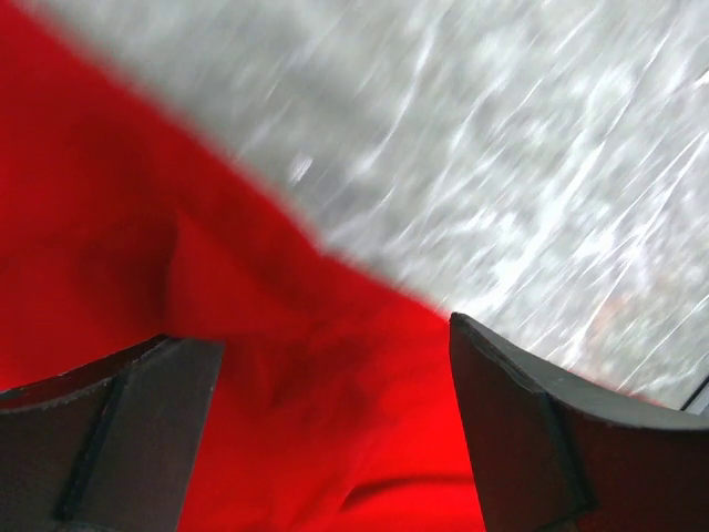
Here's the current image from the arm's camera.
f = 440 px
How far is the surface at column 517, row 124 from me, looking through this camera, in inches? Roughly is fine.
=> about 8 in
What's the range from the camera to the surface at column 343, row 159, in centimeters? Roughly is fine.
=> about 16 cm
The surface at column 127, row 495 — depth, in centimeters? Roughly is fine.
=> about 9 cm
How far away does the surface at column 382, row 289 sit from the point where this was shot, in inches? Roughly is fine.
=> about 8 in
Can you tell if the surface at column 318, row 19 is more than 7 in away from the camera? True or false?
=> false
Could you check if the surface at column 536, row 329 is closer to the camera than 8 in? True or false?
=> false
